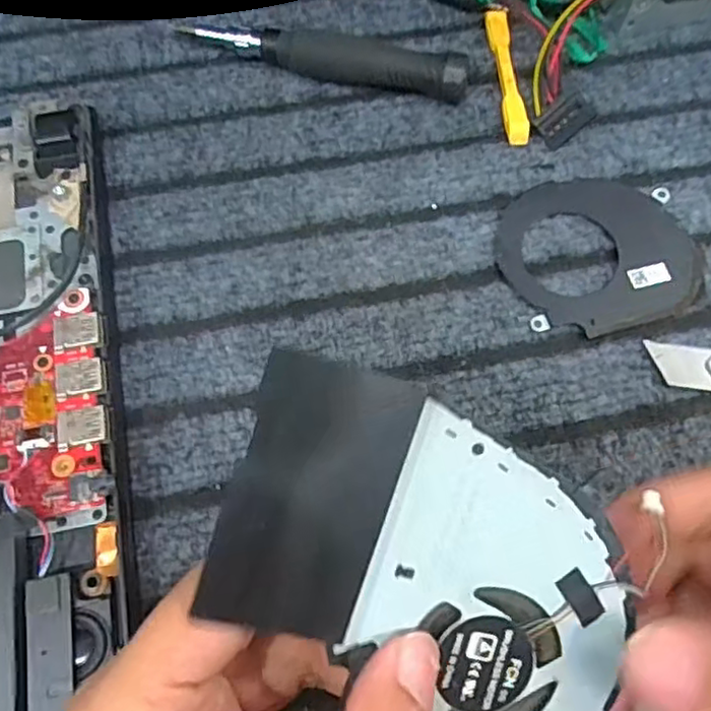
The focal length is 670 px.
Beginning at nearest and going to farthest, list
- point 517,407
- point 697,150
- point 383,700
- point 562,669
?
point 383,700 → point 562,669 → point 517,407 → point 697,150

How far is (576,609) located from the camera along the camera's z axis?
16.7 cm

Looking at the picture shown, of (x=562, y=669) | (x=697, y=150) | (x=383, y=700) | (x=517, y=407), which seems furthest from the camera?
(x=697, y=150)

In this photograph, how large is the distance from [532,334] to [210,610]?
0.571 feet

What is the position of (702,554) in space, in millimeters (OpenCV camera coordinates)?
(103, 59, 198)

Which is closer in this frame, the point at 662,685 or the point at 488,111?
the point at 662,685

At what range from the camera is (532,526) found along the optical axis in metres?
0.16

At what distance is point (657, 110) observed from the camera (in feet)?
1.03

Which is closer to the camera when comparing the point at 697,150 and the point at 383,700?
the point at 383,700

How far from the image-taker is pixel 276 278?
281 millimetres

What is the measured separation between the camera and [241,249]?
28.7 cm

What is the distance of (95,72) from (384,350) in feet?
0.66

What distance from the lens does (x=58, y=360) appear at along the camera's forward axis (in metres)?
0.25

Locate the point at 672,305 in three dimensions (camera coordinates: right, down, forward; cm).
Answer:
(13.0, -2.1, 27.4)

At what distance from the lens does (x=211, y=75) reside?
323 millimetres

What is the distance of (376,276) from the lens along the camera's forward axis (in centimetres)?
28.1

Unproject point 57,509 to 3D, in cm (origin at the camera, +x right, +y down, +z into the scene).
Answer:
(-10.2, 5.2, 22.7)

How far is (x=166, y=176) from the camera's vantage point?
301 millimetres

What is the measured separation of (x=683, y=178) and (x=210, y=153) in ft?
0.70

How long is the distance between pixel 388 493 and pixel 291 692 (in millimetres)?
68

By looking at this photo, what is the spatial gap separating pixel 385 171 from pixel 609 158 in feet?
0.34

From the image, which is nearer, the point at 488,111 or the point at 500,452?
the point at 500,452

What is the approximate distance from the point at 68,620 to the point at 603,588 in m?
0.16
